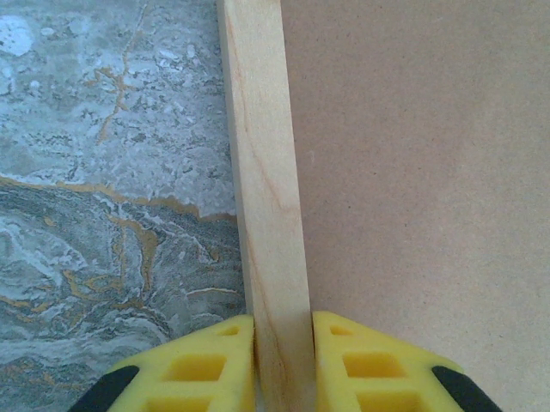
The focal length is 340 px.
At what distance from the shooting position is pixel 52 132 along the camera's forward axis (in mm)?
87

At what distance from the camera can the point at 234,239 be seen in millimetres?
99

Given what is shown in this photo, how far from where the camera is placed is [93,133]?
0.294 ft

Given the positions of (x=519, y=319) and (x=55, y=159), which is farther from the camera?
(x=519, y=319)

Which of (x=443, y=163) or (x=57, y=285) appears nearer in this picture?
(x=57, y=285)

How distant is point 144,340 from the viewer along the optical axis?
0.092 metres

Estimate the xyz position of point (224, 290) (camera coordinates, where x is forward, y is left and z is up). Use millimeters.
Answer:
(98, 16, -24)

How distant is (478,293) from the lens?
11.6cm

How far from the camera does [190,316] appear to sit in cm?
9.5

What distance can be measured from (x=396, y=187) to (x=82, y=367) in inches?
4.13

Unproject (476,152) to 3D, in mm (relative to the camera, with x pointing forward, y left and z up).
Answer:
(116, -68, 19)

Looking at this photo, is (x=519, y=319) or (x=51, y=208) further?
(x=519, y=319)

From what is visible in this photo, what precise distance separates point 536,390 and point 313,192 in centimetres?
10.8

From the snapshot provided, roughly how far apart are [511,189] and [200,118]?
0.109 m

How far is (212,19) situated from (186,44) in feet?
0.036

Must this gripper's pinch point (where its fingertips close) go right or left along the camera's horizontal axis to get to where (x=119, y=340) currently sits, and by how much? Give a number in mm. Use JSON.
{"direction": "left", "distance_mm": 45}

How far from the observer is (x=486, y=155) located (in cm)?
11.6

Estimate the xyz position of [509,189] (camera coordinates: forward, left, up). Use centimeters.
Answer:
(11.8, -8.1, 0.6)

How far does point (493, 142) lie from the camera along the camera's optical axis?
11.7cm

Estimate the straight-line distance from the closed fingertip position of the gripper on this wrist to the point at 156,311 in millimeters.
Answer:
36

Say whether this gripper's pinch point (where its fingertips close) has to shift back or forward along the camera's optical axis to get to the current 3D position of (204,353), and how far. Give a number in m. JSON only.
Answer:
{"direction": "back", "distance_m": 0.023}

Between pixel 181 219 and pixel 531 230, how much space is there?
0.121 metres

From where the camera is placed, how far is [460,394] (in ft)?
0.178

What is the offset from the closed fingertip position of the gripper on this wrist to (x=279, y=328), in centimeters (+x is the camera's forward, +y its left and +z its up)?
(-0.7, 0.1, 0.4)
